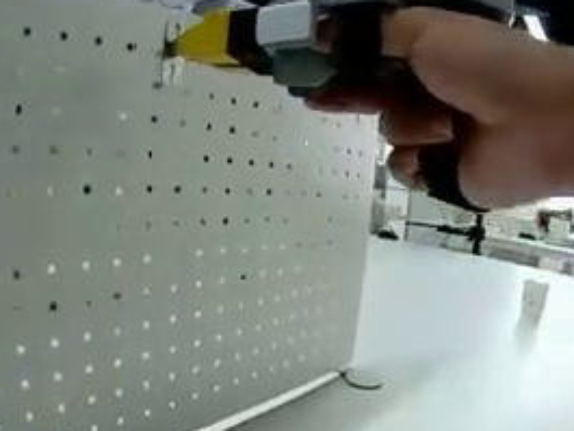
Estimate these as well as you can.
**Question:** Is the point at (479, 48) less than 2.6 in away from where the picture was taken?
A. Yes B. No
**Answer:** B

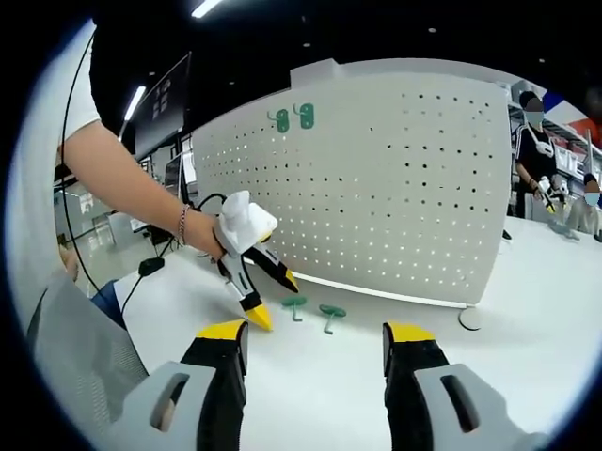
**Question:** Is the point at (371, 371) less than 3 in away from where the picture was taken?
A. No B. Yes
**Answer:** A

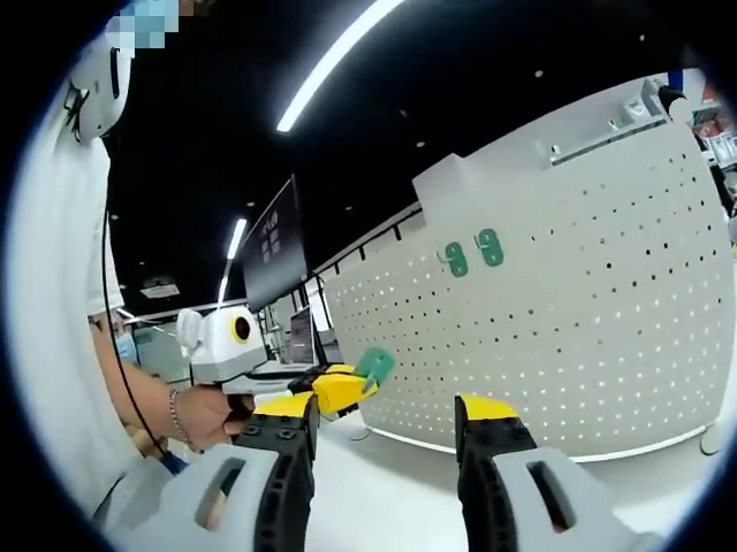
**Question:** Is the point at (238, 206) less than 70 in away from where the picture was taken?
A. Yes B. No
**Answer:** B

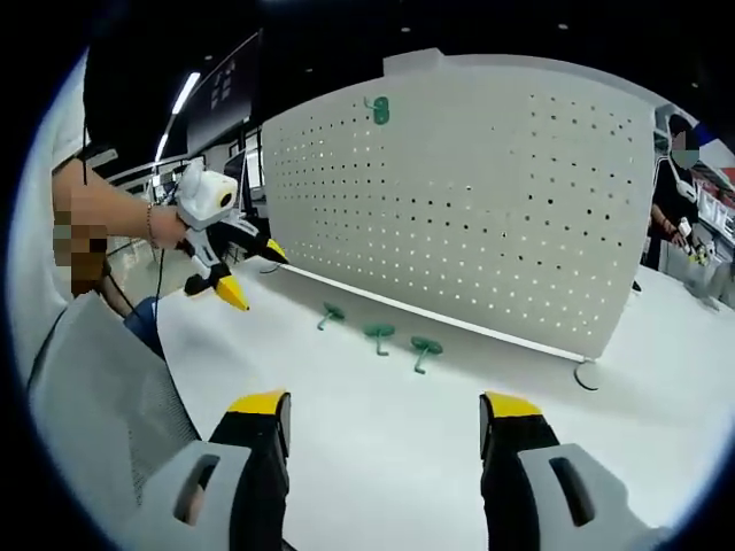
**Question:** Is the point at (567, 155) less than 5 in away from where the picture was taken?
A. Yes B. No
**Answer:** B

